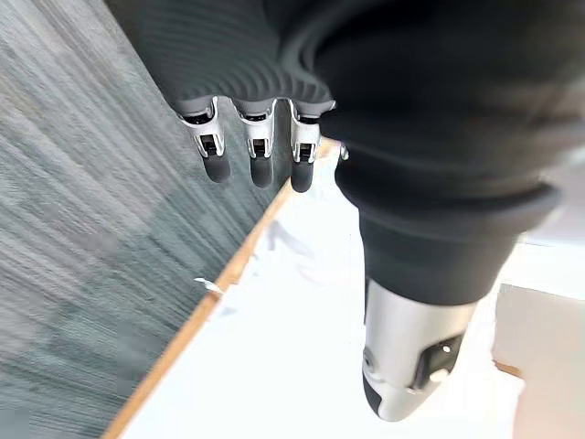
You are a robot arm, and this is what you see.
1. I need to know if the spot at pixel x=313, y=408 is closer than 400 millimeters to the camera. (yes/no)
Yes
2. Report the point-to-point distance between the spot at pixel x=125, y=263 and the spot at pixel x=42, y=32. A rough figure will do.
411 millimeters
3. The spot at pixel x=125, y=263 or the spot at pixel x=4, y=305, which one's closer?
The spot at pixel x=4, y=305
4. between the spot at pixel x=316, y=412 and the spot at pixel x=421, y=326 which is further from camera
The spot at pixel x=316, y=412
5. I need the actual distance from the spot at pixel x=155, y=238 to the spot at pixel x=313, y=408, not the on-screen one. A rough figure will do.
516 millimeters
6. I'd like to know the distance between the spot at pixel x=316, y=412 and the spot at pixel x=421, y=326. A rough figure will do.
248 millimeters
